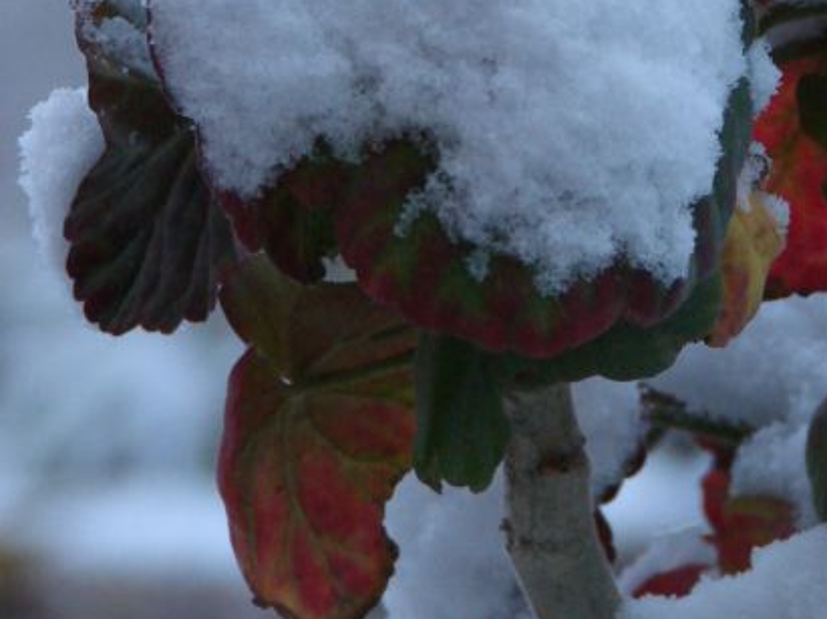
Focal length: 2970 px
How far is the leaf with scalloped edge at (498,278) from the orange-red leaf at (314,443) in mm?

76 mm

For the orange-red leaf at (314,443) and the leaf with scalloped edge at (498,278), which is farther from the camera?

the orange-red leaf

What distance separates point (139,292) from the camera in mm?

396 mm

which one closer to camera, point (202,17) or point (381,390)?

point (202,17)

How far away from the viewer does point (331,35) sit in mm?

354 mm

